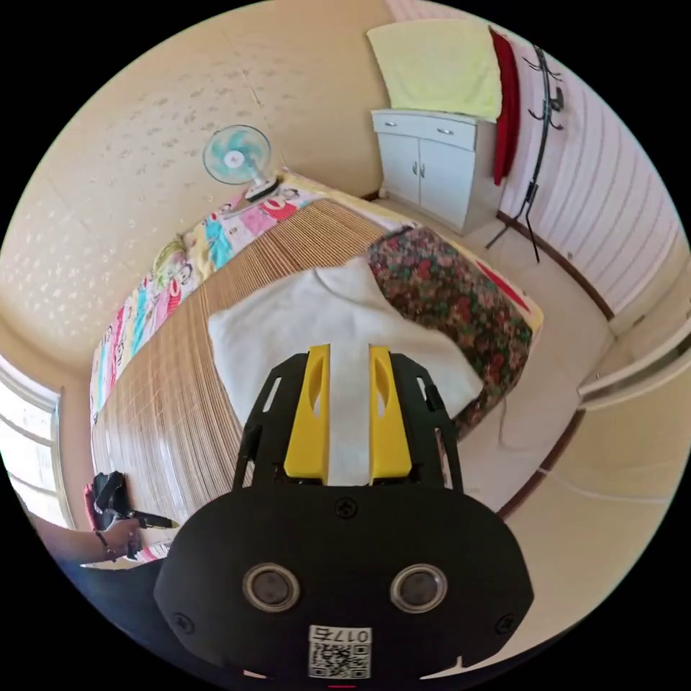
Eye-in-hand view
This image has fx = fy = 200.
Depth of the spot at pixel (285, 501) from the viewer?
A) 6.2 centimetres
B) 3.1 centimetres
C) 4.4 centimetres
C) 4.4 centimetres
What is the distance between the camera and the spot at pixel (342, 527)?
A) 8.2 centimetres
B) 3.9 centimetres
B) 3.9 centimetres
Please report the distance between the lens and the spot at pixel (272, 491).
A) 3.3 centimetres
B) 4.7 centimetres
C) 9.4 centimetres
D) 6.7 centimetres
B) 4.7 centimetres
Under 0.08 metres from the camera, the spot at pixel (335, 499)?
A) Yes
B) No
A) Yes
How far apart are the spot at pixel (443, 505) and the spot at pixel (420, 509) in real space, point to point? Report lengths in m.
0.007 metres
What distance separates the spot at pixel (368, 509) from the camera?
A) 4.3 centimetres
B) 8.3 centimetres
A) 4.3 centimetres
